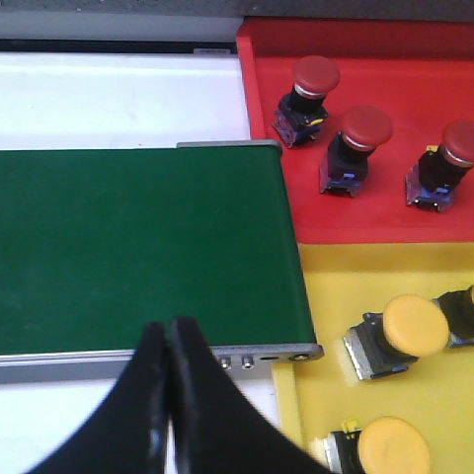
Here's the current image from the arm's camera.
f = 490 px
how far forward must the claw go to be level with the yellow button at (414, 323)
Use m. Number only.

0.156

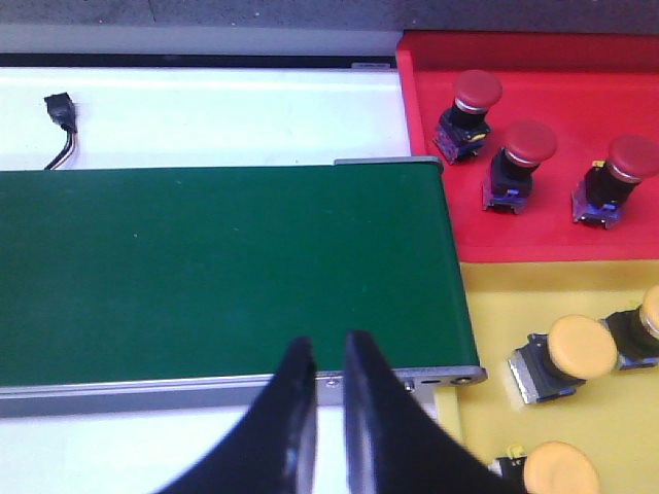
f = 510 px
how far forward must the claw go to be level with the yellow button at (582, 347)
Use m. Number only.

0.154

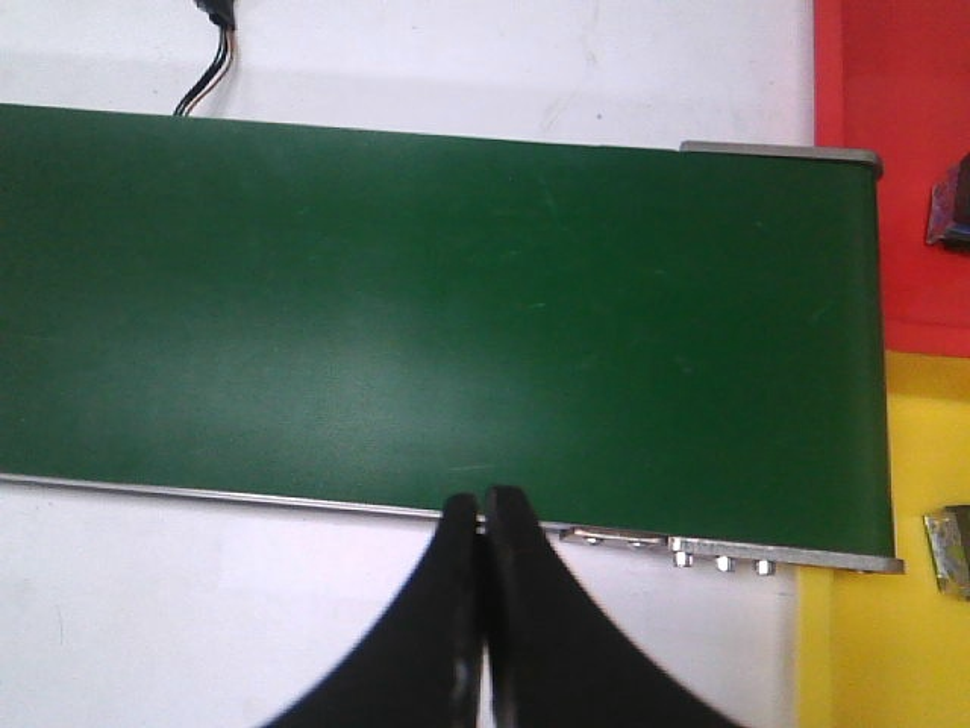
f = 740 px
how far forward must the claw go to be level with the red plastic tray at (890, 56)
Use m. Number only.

0.314

